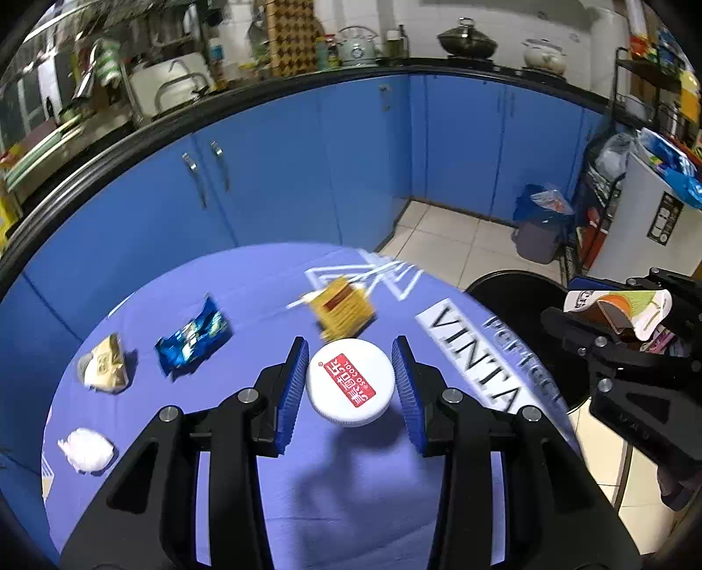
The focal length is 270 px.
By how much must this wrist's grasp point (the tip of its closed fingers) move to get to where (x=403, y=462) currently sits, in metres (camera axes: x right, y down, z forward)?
(0.035, 0.083, 0.016)

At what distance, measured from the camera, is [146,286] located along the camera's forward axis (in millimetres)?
302

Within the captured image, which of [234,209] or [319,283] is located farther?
[234,209]

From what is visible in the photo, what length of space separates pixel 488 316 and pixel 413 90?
1.234m

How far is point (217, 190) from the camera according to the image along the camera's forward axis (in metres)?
0.454

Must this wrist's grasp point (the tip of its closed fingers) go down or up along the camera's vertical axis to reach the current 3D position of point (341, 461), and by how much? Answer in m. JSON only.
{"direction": "down", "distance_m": 0.084}

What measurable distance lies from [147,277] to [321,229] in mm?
529

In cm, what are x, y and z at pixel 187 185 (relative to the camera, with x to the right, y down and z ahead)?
(-28.6, -17.1, 39.1)

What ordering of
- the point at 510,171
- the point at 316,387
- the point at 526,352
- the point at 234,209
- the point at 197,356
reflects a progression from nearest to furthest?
the point at 316,387
the point at 526,352
the point at 197,356
the point at 234,209
the point at 510,171

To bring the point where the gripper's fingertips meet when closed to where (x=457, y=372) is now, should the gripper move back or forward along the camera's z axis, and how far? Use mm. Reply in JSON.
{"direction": "forward", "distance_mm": 58}

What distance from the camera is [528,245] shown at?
1034 mm

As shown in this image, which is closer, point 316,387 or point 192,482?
point 192,482

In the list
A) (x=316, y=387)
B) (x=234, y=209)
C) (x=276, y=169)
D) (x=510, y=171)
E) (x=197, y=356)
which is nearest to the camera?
(x=316, y=387)

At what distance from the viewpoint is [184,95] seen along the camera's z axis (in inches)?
23.79

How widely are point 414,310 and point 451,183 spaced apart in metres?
1.256

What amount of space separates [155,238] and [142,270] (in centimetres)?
5.9

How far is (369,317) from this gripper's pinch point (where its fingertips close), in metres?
0.094

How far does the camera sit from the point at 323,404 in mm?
102

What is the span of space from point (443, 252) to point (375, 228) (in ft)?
1.088

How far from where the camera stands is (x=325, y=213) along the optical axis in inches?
31.43

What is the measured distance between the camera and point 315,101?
1.904 feet

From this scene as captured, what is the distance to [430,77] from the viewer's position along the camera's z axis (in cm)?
92.3

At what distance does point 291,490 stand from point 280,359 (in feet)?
0.352

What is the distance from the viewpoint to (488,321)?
0.705 feet

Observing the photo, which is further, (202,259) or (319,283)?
(202,259)

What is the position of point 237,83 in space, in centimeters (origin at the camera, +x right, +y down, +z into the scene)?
(-42.3, -75.1, 74.8)

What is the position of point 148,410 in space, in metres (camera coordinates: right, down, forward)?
(-0.186, 0.118, 0.178)
